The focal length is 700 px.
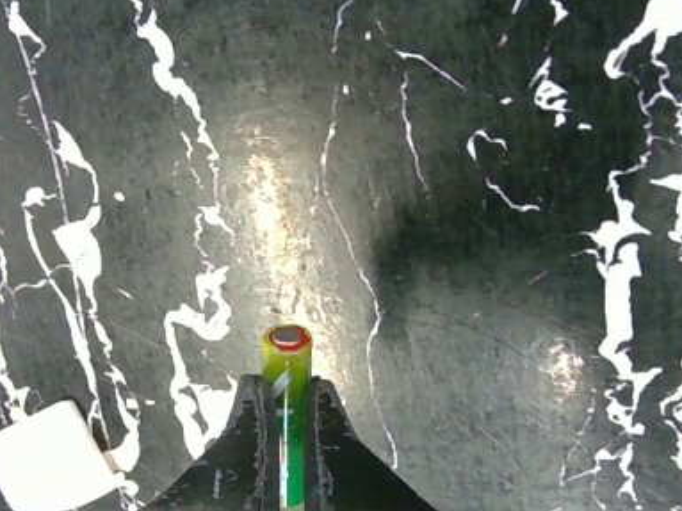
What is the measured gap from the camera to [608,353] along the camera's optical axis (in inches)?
6.73

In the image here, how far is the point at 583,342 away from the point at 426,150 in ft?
0.198

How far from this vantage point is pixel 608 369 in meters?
0.172

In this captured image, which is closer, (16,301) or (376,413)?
(376,413)

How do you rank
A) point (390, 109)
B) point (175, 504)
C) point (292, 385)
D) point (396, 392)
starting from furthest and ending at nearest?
point (396, 392), point (390, 109), point (292, 385), point (175, 504)

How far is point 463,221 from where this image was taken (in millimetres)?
170

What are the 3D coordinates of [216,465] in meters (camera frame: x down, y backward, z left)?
(0.029, -0.093, 0.017)

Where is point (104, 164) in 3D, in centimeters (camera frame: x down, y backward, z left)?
(-2.5, -19.0, 6.5)

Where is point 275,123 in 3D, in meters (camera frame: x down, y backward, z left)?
(-0.032, -0.174, 0.016)

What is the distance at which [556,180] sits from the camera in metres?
0.162

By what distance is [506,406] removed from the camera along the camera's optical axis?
0.183 metres

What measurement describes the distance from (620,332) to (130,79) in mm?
137

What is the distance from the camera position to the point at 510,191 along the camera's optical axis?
0.165 m

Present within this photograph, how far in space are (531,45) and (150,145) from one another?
9.7 centimetres

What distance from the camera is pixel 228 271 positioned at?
19.1cm

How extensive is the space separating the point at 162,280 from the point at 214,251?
20 mm

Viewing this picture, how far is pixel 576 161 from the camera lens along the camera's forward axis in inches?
6.27

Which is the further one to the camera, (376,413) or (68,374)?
(68,374)

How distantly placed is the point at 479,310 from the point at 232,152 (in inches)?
2.93

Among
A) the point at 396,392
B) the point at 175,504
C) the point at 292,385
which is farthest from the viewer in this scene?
the point at 396,392

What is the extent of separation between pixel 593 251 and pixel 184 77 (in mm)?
108

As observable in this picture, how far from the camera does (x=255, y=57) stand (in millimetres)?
170

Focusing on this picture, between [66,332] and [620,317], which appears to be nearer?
[620,317]
